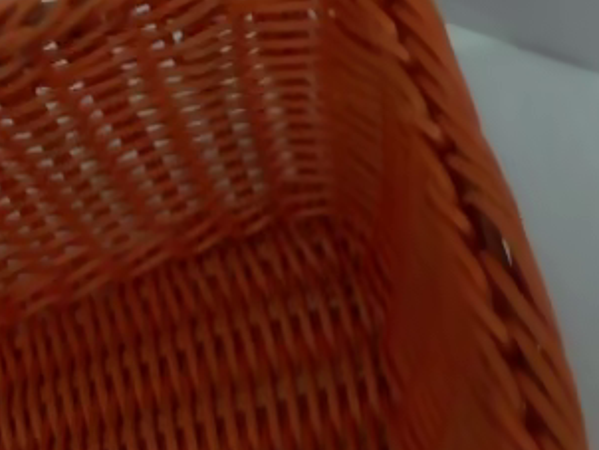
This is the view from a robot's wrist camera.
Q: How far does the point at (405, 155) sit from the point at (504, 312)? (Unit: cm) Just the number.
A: 5
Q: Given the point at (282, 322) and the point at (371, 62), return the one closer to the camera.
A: point at (371, 62)
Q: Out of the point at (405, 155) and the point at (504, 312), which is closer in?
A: point at (504, 312)
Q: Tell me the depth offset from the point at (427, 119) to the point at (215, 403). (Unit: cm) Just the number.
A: 7
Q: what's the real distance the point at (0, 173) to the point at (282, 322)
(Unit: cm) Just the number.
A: 9
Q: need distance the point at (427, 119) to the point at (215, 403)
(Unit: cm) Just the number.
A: 11
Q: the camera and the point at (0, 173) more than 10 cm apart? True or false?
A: true
